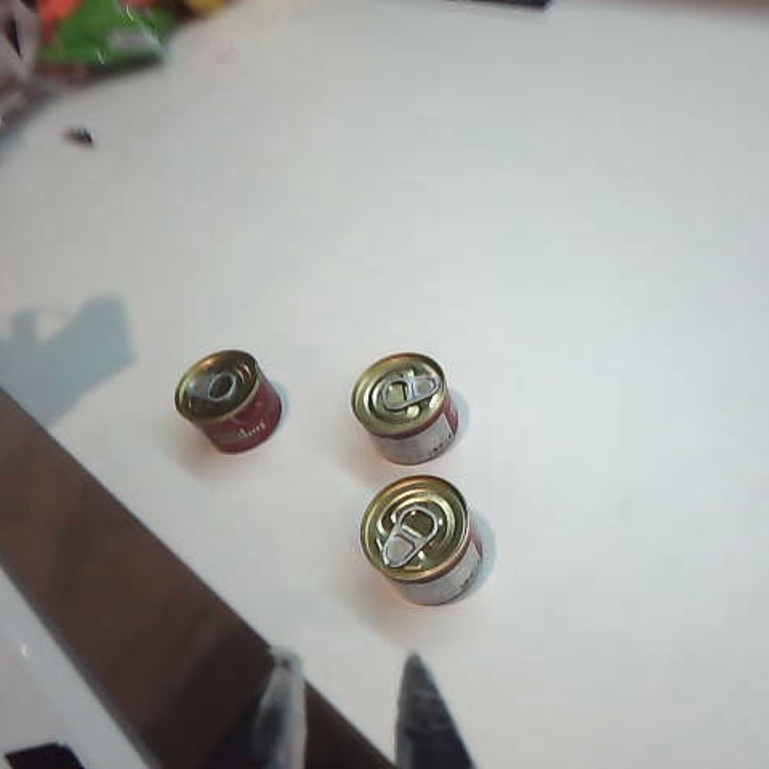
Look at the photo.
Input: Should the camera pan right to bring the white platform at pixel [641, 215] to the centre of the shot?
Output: yes
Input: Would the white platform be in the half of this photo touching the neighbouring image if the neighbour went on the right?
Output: yes
